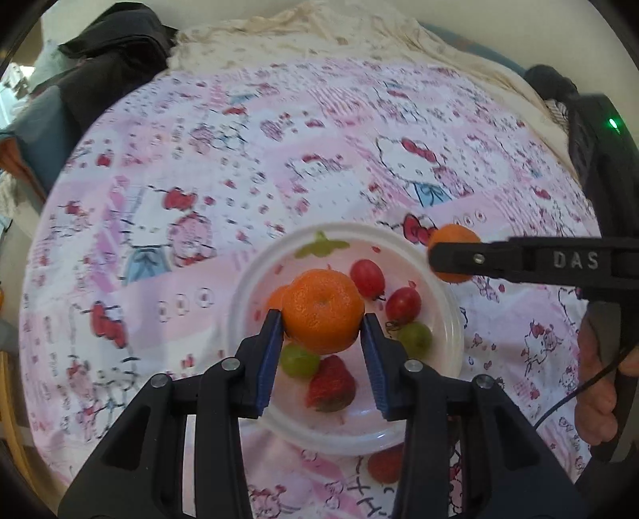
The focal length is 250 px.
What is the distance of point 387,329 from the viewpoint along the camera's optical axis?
0.202 metres

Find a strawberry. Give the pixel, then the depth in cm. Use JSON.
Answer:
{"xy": [332, 383], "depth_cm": 15.5}

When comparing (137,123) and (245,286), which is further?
(137,123)

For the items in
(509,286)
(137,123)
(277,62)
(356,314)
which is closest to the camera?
(356,314)

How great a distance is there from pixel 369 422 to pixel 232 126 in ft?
1.328

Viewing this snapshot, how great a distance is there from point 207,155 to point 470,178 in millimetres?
366

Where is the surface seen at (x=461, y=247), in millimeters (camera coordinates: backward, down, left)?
(-130, -6, -83)

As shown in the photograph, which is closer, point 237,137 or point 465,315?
point 465,315

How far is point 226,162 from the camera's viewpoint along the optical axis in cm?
27.8

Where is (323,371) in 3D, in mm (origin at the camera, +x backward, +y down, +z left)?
(-166, 84, -1)

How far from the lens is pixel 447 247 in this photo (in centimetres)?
13.8

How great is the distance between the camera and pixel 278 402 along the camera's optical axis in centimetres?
15.7

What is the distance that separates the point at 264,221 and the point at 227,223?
0.038 metres

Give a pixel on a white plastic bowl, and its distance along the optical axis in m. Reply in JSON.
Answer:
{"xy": [451, 319], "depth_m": 0.194}

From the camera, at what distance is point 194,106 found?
13.89 inches

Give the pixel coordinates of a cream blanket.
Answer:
(339, 36)

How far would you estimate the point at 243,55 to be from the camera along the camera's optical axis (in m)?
0.602

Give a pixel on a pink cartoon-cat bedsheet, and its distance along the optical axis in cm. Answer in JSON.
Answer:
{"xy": [280, 160], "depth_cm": 29.2}

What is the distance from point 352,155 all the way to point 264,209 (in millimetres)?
142

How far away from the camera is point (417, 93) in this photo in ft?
1.476

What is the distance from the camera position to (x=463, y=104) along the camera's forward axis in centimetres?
46.5
